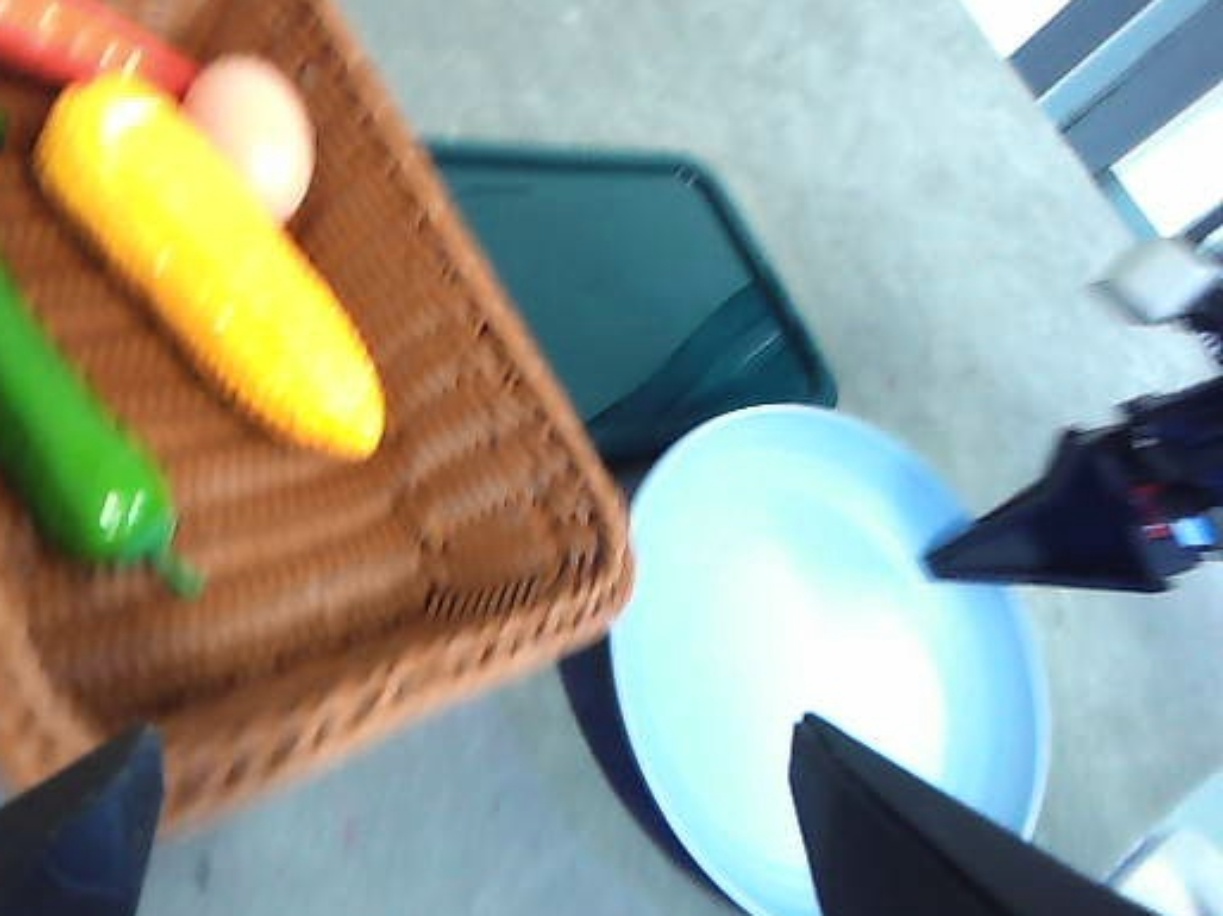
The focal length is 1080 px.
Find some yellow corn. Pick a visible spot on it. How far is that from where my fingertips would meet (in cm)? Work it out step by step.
Where the fingertips would meet: at (488, 748), depth ≈ 12.3 cm
Yellow corn: at (215, 262), depth ≈ 31.8 cm
Ahead = object depth − fingertip depth = 31.8 − 12.3 = 19.5 cm
Right of the fingertips ≈ -7.9 cm
Down from the fingertips ≈ -9.6 cm
Total distance = √(ahead² + right² + down²) = √(19.5² + (-7.9)² + (-9.6)²) = 23.1 cm
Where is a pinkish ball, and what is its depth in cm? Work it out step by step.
Position in the image: (253, 132)
Edges: (209, 64), (310, 181)
Span in the image = √((310 − 209)² + (181 − 64)²) = 155 px
Real span ≈ 5.3 cm
Depth = focal length × real span ÷ span in the image = 1080 × 5.3 ÷ 155 = 36.9 cm
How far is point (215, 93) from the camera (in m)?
0.36
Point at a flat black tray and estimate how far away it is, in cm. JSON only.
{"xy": [641, 272], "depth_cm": 52.2}
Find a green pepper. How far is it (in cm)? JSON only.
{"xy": [36, 369], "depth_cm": 28.5}
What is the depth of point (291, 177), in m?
0.36
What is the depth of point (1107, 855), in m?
0.49
